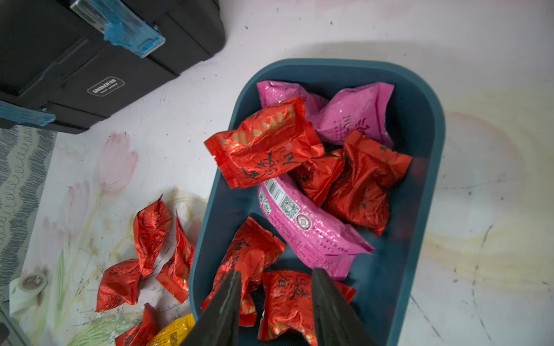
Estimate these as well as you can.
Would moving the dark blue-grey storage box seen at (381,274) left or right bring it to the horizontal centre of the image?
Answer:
left
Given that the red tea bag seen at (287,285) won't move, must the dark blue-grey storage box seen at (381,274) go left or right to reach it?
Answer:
left
